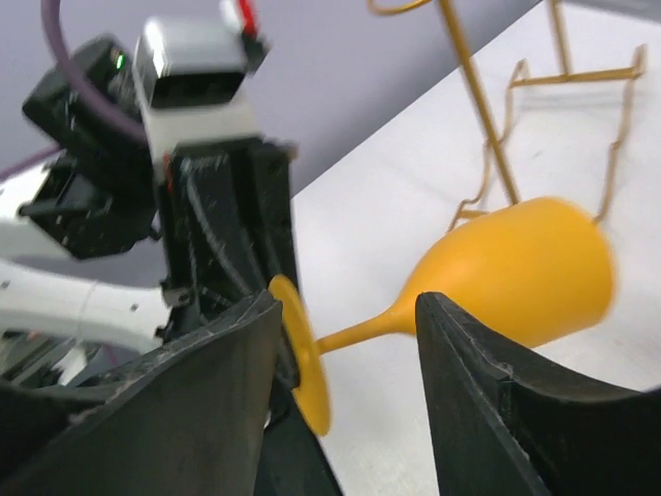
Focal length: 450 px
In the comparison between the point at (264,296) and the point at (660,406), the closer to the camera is the point at (660,406).
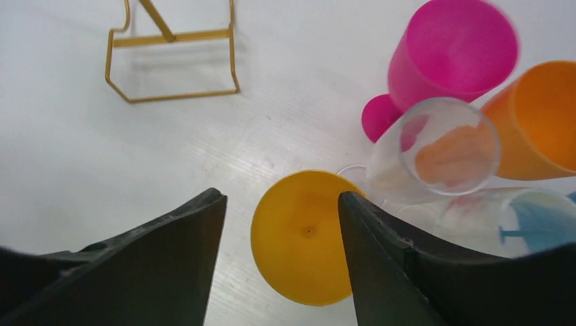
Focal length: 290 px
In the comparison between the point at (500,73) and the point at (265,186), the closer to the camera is the point at (500,73).
